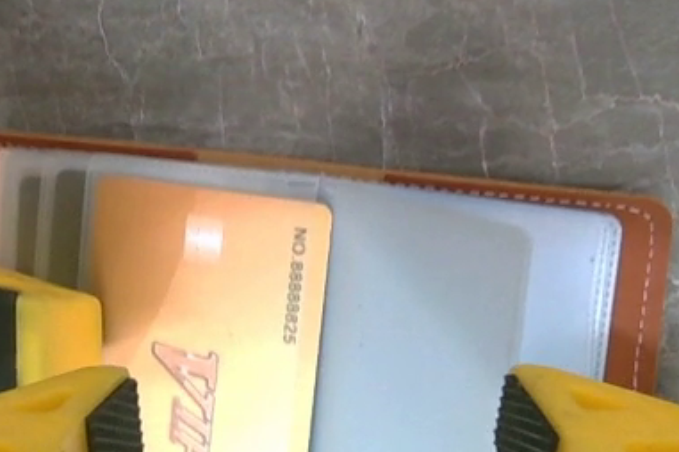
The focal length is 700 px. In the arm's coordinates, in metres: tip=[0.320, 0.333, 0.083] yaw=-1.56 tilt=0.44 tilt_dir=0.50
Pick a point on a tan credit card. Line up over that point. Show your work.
Tan credit card: pixel (207, 278)
Spot straight below the gripper: (372, 284)
Gap right in the image ≈ -0.035 m
Gap up in the image ≈ 0.000 m
Image right, in the arm's axes = (cos(yaw), sin(yaw)) = (cos(-1.56), sin(-1.56)) = (0.011, -1.000)
Image up, in the arm's axes = (-sin(yaw), cos(yaw)) = (1.000, 0.011)
Move = gap right × image right + gap up × image up = -0.035 × (0.011, -1.000) + 0.000 × (1.000, 0.011) = (0.000, 0.035) m
New position = tip + move = (0.320, 0.333) + (0.000, 0.035) = (0.320, 0.368) m
Length of the move = √(0.000² + 0.035²) = 0.035 m
Lined up before the move (within 0.02 m)? 0.035 ≥ 0.02, so no
